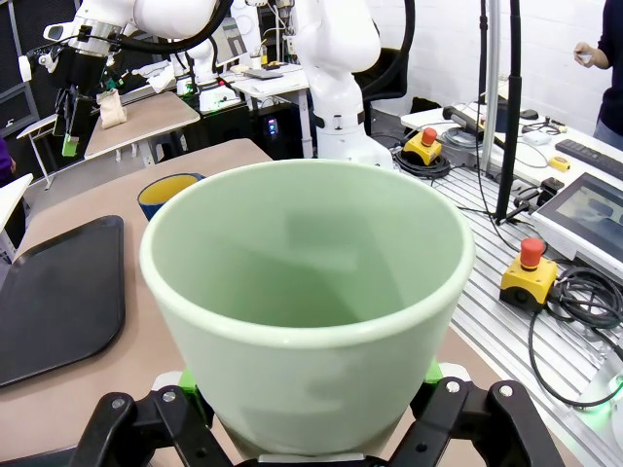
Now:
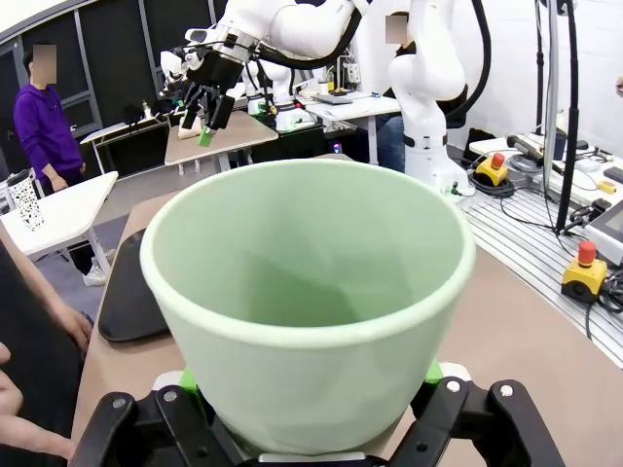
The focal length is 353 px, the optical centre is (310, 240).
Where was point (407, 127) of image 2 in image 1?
[316, 105]
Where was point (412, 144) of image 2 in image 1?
[322, 124]
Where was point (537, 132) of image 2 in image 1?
[480, 101]
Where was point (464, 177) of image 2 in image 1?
[388, 158]
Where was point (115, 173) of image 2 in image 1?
[30, 176]
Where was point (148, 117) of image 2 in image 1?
hidden
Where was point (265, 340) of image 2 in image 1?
on the gripper
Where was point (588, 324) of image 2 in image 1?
[531, 339]
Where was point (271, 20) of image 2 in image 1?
[133, 2]
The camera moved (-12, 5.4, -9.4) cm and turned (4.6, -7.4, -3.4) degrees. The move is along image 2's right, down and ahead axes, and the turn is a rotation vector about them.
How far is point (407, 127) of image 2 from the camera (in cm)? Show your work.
In image 1: (316, 105)
Lens distortion: too large to triangulate
Depth by eye ≈ 84.0 cm
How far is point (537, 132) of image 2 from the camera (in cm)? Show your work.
In image 1: (480, 101)
Lens distortion: too large to triangulate
Depth by eye ≈ 125.0 cm
